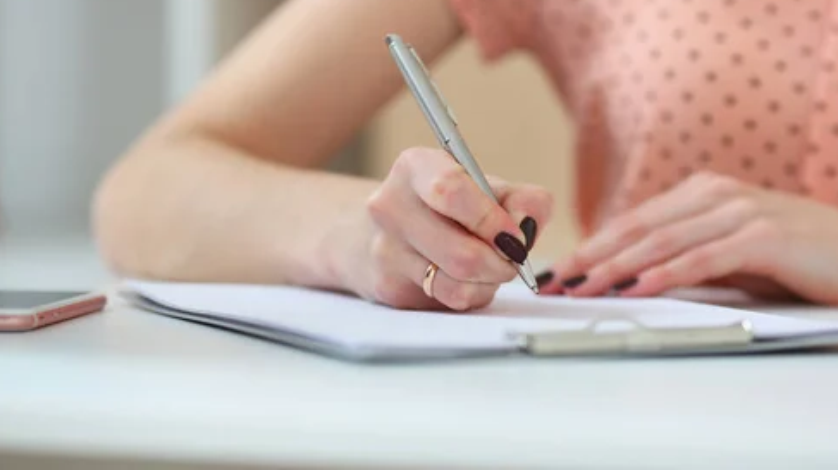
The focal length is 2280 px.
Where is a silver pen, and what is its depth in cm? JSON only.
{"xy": [446, 124], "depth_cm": 106.2}
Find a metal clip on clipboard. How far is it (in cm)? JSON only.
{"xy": [637, 340], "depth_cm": 97.9}
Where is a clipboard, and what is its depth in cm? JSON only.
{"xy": [486, 331], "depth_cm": 99.6}
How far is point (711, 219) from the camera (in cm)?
121.3
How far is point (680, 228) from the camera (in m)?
1.208
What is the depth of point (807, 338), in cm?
99.2
